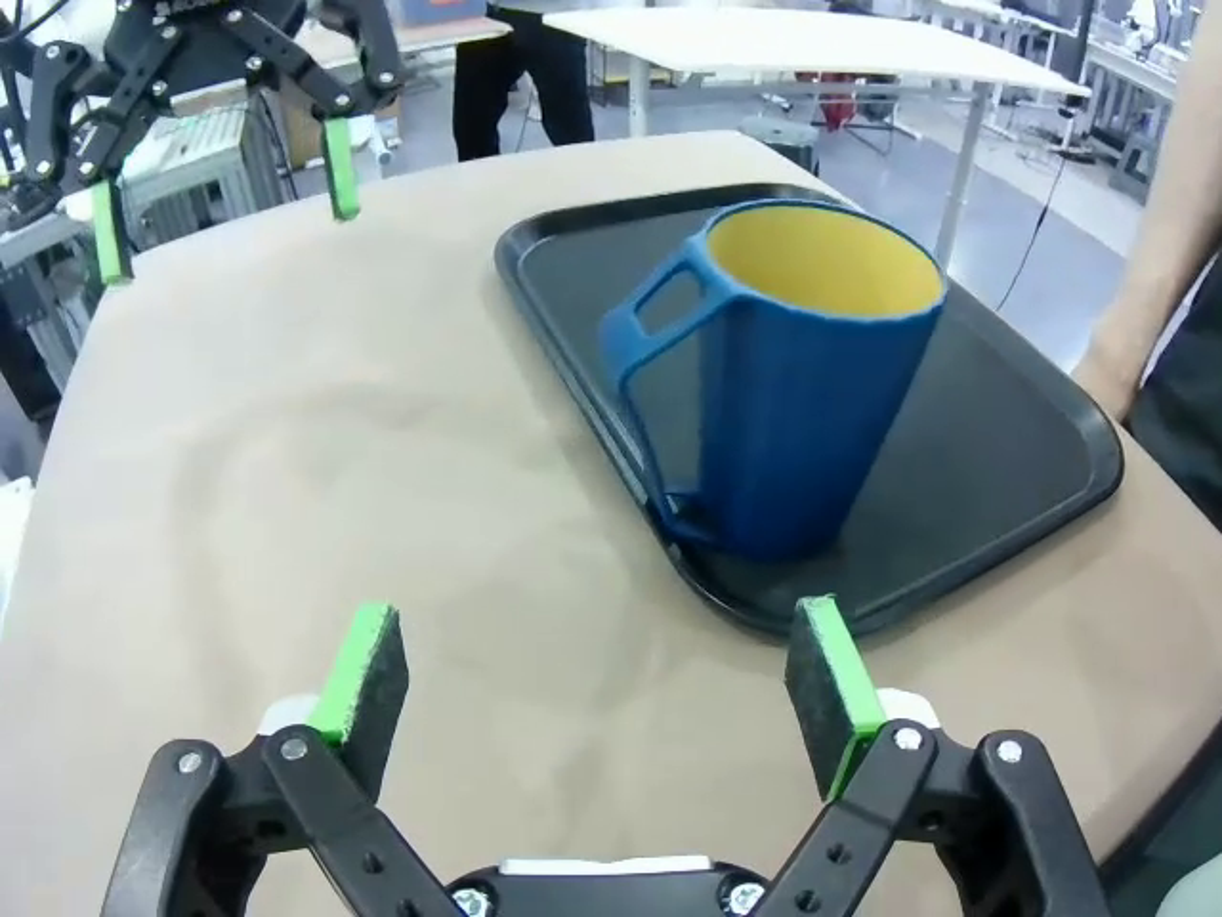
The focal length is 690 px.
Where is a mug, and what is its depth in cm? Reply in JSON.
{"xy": [821, 400], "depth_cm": 19.7}
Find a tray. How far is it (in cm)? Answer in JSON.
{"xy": [999, 453], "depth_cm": 30.6}
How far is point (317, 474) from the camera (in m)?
0.298
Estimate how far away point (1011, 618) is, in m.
0.244
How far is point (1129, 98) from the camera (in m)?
3.436
